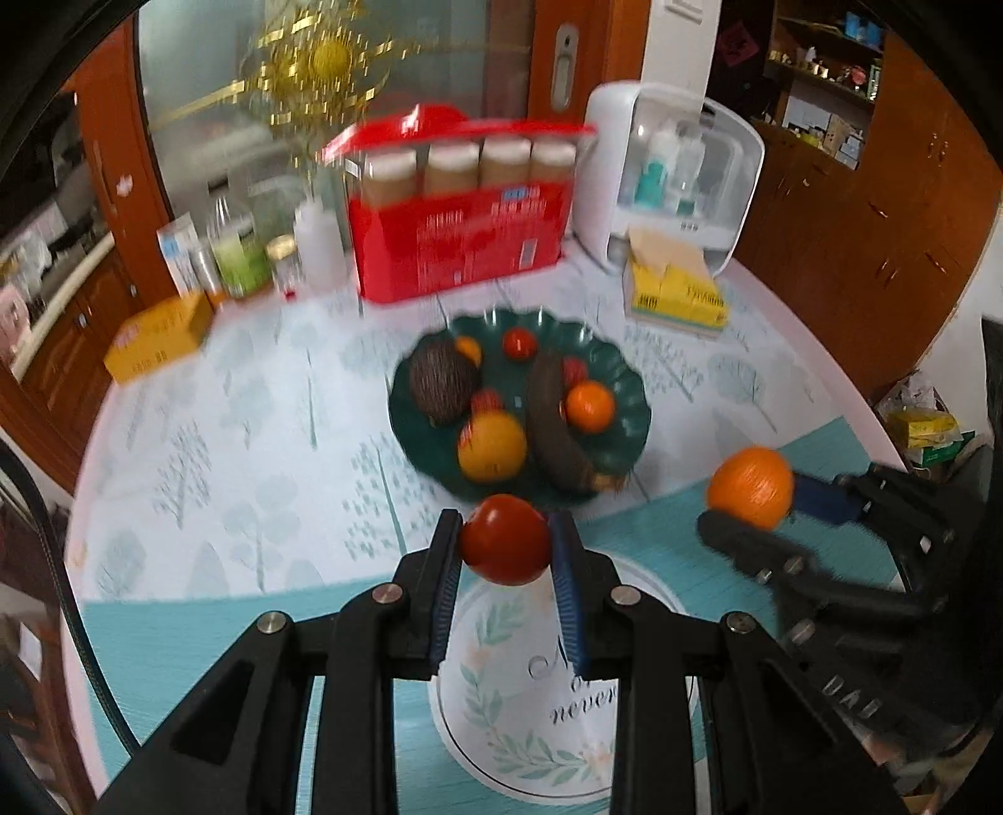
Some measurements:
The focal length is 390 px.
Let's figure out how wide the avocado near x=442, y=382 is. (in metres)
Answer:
0.068 metres
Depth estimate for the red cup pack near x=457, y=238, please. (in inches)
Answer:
16.0 inches
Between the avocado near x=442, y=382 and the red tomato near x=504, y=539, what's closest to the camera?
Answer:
the red tomato
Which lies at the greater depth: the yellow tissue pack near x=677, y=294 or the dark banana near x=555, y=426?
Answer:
the yellow tissue pack
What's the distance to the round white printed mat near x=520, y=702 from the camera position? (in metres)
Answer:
0.217 metres
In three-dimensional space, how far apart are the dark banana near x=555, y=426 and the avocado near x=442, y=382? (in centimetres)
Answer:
10.0 centimetres
